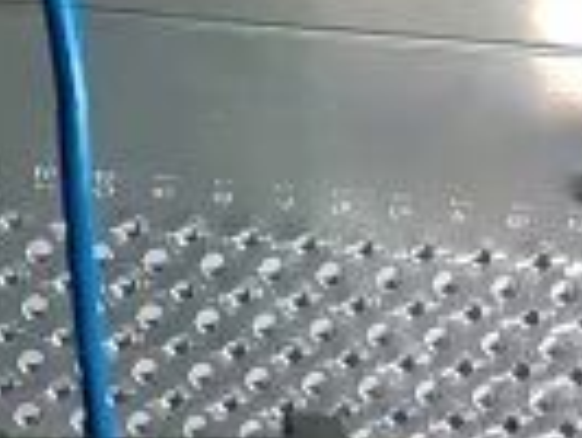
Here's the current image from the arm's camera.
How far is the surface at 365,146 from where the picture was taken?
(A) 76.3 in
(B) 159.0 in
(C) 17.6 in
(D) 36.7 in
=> C
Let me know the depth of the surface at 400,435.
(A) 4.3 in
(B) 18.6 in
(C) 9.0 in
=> B
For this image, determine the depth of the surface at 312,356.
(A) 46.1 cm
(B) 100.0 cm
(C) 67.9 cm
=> A
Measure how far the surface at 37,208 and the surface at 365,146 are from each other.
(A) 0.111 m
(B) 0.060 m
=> A
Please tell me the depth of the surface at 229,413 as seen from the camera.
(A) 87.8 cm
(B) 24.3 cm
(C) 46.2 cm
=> C
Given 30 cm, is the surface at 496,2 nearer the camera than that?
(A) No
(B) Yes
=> A
